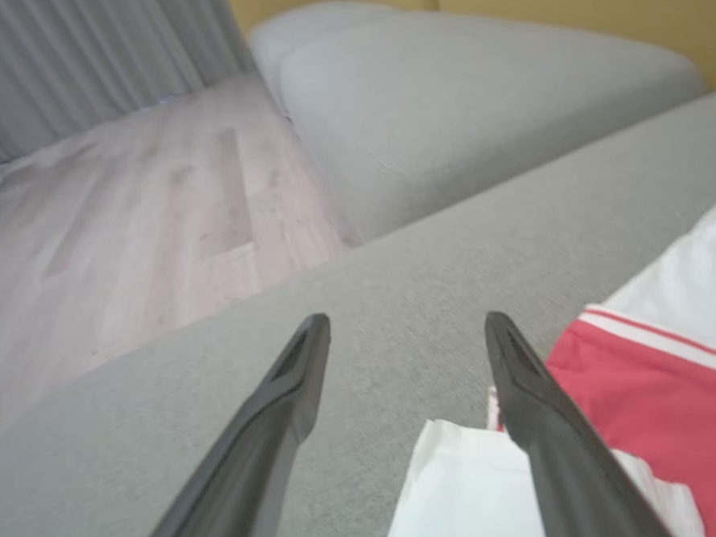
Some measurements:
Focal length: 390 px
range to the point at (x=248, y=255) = 44.0in
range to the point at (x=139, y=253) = 52.0in
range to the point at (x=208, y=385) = 10.8in
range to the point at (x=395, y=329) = 9.9in
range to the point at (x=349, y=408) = 8.5in
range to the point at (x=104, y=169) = 85.4in
